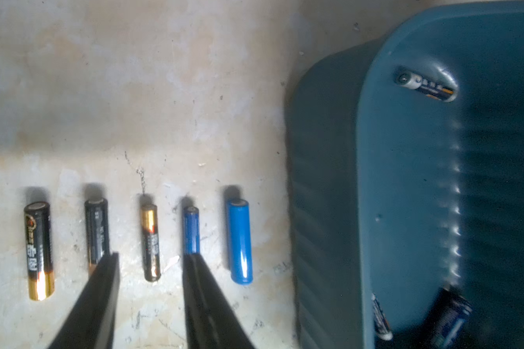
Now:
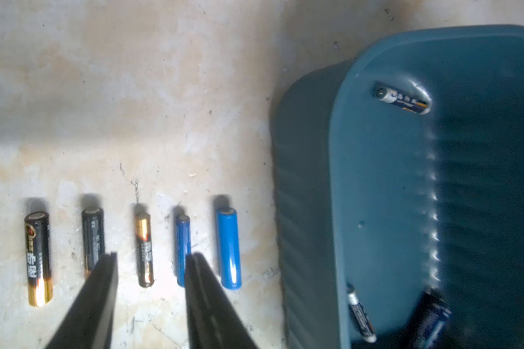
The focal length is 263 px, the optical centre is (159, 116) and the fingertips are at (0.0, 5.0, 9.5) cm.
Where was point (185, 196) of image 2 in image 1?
[194, 187]
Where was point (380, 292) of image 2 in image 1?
[396, 288]
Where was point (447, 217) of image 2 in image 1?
[470, 211]
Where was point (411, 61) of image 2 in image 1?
[438, 43]
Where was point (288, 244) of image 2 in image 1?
[304, 238]
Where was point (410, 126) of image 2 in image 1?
[433, 114]
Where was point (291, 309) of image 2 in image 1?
[304, 305]
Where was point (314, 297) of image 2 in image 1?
[331, 294]
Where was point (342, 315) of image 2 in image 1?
[366, 315]
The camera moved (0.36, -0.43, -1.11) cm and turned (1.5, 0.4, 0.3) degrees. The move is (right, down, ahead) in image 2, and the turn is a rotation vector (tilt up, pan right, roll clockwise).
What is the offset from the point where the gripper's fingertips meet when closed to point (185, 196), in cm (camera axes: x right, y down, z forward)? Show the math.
In image 1: (194, 187)
Lens distortion: small
Without the rotation = (194, 187) rotated by (-1.5, -0.4, -0.3) degrees = (193, 194)
Parallax in x = 193 - 185 = 8 px, too small to triangulate
Depth ≈ 18.0 cm
Right of the camera ≈ 1.8 cm
Down from the camera ≈ 5.2 cm
Offset = (right, down, depth) - fingertips = (1.8, 5.2, 18.0) - (0.0, 5.0, 9.5) = (1.8, 0.2, 8.5) cm
If I closed now, would that point be between the fingertips? no
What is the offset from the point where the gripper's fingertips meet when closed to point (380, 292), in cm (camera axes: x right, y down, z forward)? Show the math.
In image 1: (396, 288)
Lens distortion: small
Without the rotation = (396, 288) rotated by (-1.5, -0.4, -0.3) degrees = (398, 296)
Parallax in x = 398 - 380 = 18 px
Pixels from centre = 398 - 159 = 239 px
Depth = (focal length × move right - pixels from centre × move ahead) / parallax = (263 × 0.36 - 239 × (-1.11)) / 18 = (94.68 - (-265.29)) / 18 = 359.97 / 18 = 20.0 cm
Right of the camera ≈ 16.9 cm
Down from the camera ≈ 12.5 cm
Offset = (right, down, depth) - fingertips = (16.9, 12.5, 20.0) - (0.0, 5.0, 9.5) = (16.9, 7.5, 10.5) cm
If I closed now, would that point be between the fingertips? no
